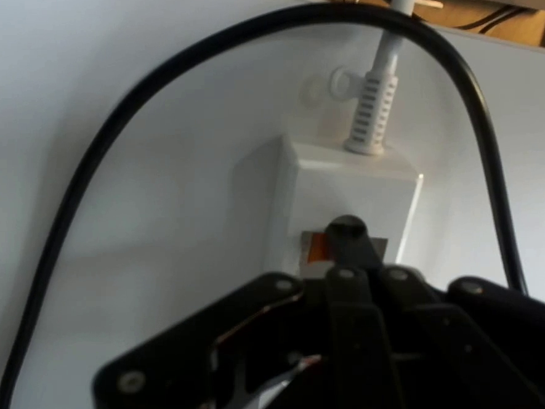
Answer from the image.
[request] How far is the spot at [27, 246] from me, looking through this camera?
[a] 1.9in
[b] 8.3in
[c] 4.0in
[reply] [b] 8.3in
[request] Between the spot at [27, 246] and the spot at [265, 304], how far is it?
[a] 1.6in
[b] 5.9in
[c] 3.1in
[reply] [b] 5.9in
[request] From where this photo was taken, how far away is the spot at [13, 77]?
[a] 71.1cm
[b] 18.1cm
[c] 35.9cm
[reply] [b] 18.1cm
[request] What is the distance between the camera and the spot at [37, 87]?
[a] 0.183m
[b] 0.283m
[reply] [a] 0.183m
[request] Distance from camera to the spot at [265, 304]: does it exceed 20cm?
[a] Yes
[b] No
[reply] [b] No
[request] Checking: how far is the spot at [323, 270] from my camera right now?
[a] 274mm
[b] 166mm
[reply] [b] 166mm
